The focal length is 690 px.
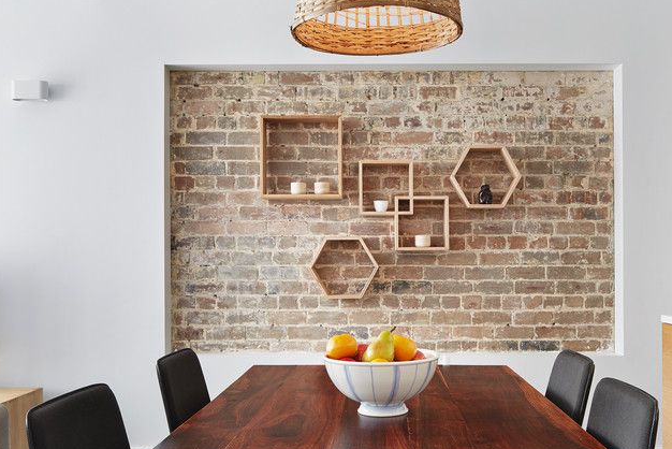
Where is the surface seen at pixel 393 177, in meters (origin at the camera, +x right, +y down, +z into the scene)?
(0.34, -0.28, 4.03)

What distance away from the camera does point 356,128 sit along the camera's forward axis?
13.2ft

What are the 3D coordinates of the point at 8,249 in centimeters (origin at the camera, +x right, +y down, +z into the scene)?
(-185, 14, 401)

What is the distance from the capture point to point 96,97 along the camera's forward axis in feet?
13.0

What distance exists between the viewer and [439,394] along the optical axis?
6.98 feet

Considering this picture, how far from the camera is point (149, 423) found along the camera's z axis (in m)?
3.97

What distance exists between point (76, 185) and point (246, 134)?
0.99 m

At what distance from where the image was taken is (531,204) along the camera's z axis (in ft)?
13.0

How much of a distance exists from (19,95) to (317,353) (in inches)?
87.5

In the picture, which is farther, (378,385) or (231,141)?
(231,141)

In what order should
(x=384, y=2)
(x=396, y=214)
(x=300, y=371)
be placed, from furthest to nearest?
(x=396, y=214), (x=300, y=371), (x=384, y=2)

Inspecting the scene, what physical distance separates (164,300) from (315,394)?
2.01 m

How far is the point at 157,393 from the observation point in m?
3.98

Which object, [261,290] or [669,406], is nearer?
[669,406]

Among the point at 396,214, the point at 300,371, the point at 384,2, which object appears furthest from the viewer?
the point at 396,214

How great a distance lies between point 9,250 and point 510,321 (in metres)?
2.89

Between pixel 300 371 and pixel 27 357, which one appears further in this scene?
pixel 27 357

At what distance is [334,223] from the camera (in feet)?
13.3

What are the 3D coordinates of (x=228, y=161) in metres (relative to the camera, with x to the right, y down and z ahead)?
(-0.63, -0.37, 4.06)

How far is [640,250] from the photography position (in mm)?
3793

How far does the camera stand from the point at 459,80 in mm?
3963

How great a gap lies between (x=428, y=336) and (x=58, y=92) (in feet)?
8.36

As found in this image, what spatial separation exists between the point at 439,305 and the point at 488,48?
4.94 ft
